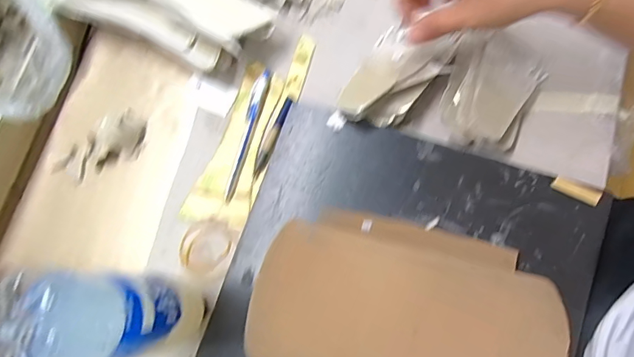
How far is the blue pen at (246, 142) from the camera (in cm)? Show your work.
Edge pixels: (267, 70), (224, 201)
True size across the line of sight ≈ 13.6 cm
Size in the image = √((267 - 224)² + (201 - 70)²) = 138 px
Focal length ≈ 430 px
Distance from the camera = focal length × true size / size in the image = 430 × 13.6 / 138 = 42.4 cm
